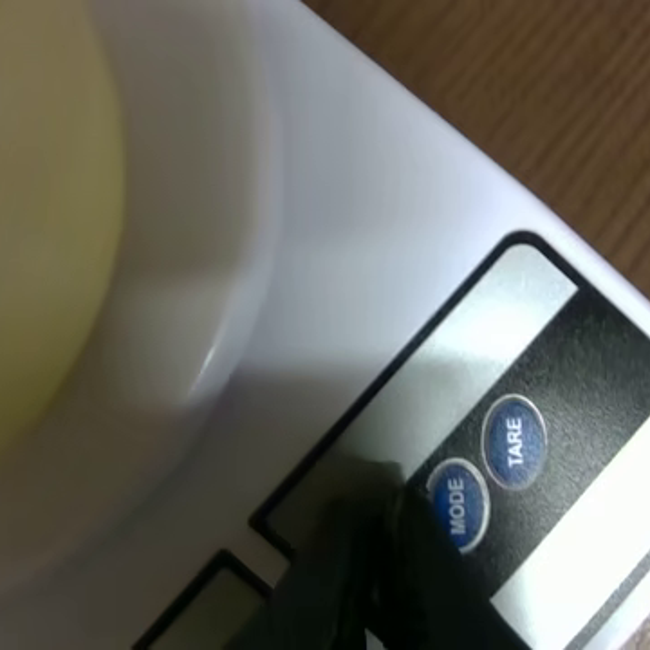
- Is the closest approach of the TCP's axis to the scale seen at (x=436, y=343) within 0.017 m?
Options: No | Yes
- No
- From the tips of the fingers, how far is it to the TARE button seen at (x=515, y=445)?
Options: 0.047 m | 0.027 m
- 0.027 m
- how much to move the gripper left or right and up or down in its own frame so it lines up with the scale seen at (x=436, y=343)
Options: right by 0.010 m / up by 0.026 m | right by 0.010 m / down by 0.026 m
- right by 0.010 m / up by 0.026 m
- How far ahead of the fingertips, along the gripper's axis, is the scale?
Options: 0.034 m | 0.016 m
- 0.016 m
